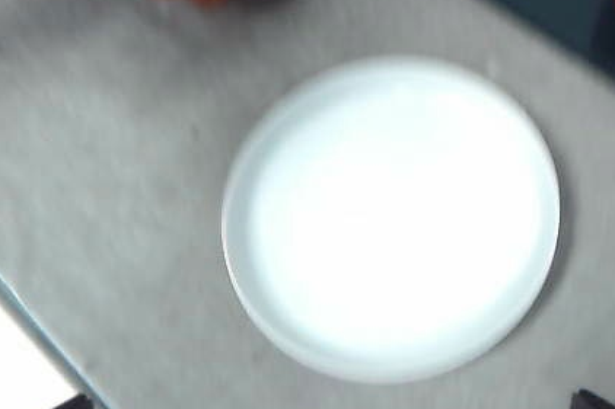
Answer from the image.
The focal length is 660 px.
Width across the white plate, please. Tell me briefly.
Somewhere near 186 millimeters.
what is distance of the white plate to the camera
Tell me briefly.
Looks like 378 millimeters.
